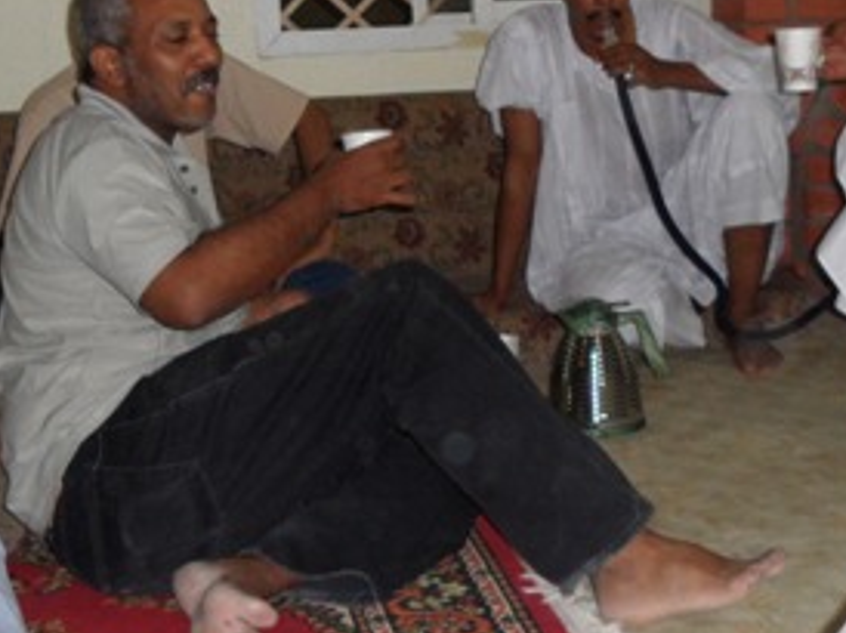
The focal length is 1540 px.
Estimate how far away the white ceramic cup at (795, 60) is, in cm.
236.0
